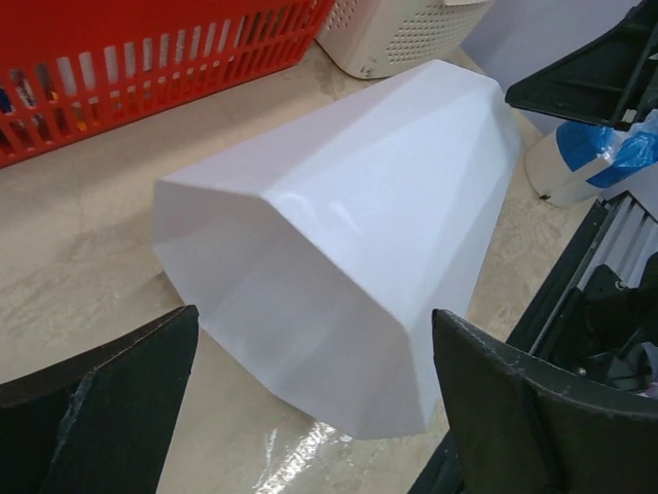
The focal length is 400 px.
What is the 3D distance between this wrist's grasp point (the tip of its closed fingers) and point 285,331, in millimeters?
109

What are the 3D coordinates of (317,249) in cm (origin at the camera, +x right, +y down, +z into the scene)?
(-0.8, 0.0, 17.9)

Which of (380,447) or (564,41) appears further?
(564,41)

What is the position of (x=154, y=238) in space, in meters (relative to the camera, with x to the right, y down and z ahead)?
(-0.127, -0.008, 0.280)

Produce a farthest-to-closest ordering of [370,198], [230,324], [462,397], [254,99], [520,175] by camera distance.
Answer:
[520,175] > [254,99] > [230,324] > [370,198] > [462,397]

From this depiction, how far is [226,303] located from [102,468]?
19.2 cm

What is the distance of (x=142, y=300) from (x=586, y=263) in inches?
22.48

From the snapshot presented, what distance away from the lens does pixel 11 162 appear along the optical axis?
1.083 ft

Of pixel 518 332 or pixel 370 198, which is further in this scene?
pixel 518 332

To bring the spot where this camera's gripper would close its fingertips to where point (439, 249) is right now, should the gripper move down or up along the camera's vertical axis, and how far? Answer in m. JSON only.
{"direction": "up", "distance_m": 0.025}

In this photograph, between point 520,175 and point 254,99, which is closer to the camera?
point 254,99

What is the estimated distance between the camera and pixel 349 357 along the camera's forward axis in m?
0.222

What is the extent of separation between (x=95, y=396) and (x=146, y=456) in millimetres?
34

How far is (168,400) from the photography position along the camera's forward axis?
120 mm

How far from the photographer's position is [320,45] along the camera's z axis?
1.764ft

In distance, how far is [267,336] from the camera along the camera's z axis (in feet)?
0.888

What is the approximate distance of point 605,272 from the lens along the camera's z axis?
0.559 metres

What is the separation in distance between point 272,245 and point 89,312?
0.209 metres

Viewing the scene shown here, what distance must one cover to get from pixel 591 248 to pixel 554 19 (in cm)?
35.4

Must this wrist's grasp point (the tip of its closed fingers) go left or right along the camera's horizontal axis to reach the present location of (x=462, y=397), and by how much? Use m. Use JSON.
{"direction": "right", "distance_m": 0.044}

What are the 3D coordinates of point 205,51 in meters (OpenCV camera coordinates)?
(-0.120, -0.182, 0.364)

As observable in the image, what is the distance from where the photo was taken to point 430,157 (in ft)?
0.827

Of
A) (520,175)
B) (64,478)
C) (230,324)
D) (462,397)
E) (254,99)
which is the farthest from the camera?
(520,175)

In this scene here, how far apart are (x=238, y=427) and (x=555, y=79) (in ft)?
1.208

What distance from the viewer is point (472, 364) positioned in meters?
0.105

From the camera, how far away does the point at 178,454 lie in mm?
300

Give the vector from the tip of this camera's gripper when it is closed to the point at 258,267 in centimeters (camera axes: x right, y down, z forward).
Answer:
(-3.4, -1.5, 6.9)
